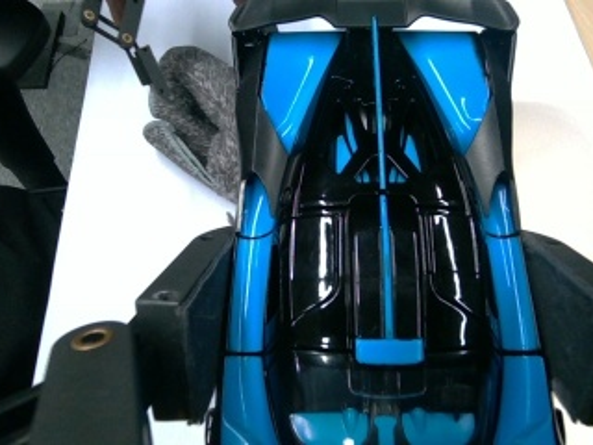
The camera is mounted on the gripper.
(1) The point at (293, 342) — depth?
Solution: 3.2in
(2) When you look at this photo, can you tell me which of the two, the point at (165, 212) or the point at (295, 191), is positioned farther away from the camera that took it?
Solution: the point at (165, 212)
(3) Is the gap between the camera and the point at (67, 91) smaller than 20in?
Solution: no
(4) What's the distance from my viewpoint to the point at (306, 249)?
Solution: 3.3in
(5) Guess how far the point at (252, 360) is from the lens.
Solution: 3.1in
